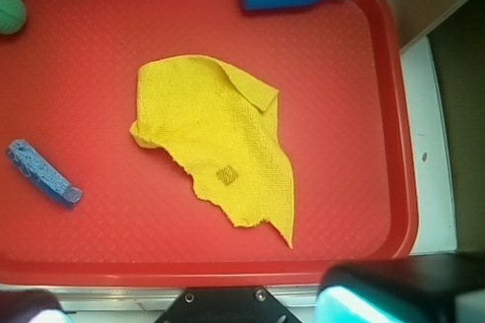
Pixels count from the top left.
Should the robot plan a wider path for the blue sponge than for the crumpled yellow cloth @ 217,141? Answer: no
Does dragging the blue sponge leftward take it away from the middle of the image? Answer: yes
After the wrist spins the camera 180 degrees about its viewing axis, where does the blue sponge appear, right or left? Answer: right
